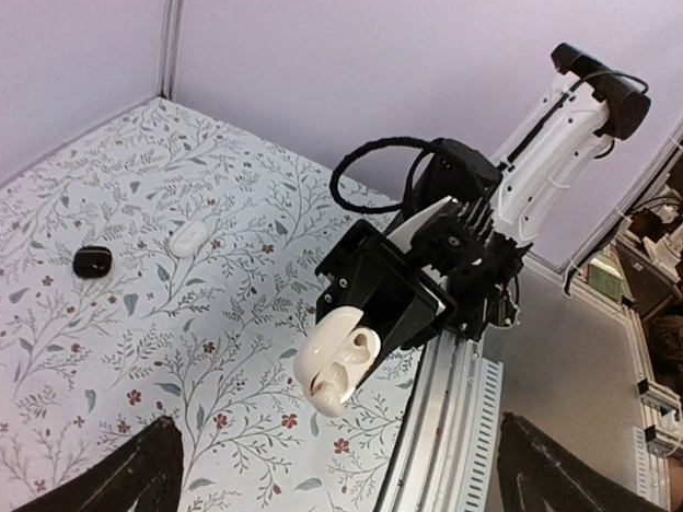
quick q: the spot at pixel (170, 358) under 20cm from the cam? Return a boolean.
False
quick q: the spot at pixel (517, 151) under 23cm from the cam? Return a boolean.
False
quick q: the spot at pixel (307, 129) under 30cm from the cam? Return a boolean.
False
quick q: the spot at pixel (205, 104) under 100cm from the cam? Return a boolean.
True
